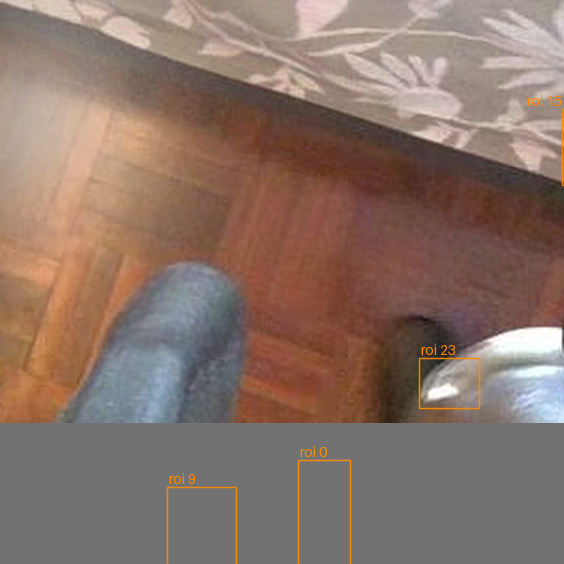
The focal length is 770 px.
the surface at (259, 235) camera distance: 0.71m
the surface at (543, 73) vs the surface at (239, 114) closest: the surface at (543, 73)
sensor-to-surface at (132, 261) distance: 0.73m
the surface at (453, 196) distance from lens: 0.69m
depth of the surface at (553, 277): 0.67m
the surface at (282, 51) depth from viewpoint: 0.45m
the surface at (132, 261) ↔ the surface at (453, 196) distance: 0.30m
